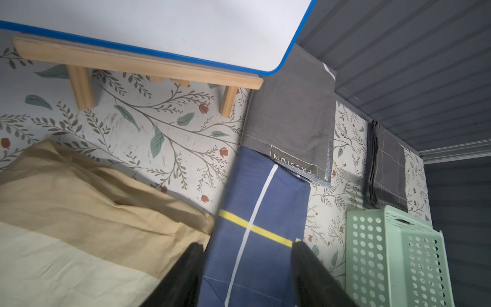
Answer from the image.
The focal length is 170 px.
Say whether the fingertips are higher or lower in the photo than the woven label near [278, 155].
Lower.
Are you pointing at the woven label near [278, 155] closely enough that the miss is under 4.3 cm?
No.
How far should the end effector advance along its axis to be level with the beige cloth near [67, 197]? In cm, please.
6.8 cm.
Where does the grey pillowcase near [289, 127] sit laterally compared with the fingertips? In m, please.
Right 0.085 m.
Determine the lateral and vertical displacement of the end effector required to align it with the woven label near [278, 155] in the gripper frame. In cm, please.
Right 6.1 cm, down 5.4 cm.
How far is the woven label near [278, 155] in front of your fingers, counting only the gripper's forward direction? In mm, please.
210 mm.
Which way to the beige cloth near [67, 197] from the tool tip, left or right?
Left.
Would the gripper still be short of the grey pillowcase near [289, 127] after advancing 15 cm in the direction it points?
Yes.
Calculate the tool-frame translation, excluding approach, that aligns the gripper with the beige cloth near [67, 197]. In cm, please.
Left 17.2 cm, down 2.3 cm.
